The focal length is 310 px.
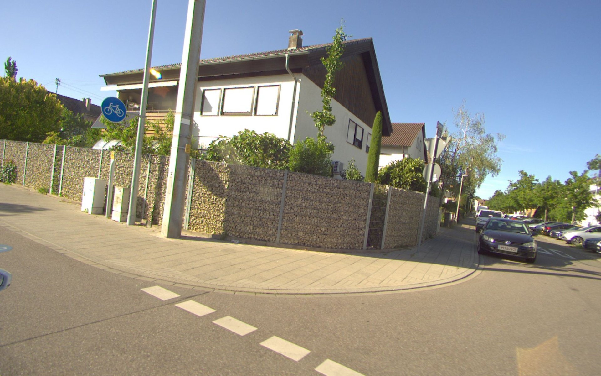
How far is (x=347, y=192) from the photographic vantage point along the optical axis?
8.12 m

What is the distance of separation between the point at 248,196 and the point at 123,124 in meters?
3.80

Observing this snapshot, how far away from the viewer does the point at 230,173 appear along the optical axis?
25.9ft

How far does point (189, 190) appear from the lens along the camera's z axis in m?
8.16

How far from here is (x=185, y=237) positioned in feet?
25.9

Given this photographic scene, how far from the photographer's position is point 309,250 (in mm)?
7827

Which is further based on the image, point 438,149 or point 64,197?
point 64,197

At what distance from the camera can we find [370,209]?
8.54 metres

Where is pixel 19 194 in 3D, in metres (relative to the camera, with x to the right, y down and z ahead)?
(-10.30, -0.07, 11.28)

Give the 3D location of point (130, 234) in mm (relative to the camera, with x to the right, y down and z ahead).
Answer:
(-4102, 886, 7387)

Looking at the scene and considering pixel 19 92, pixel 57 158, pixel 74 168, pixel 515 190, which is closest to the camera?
pixel 74 168

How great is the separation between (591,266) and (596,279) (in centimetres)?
483

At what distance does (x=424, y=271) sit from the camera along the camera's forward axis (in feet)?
24.7

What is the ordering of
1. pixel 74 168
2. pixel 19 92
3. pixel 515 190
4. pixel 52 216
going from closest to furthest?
pixel 52 216
pixel 74 168
pixel 19 92
pixel 515 190

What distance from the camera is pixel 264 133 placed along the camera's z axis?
13.0 meters

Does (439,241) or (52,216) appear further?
(439,241)

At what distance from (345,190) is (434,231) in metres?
9.07

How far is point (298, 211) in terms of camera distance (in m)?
7.84

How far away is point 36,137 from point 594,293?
41.2 metres

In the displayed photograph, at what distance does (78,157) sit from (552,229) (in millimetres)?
37906

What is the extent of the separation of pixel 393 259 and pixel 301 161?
3595mm

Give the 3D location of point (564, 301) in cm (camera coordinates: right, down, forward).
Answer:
(532, 205, 626)

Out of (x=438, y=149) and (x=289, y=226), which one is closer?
(x=289, y=226)
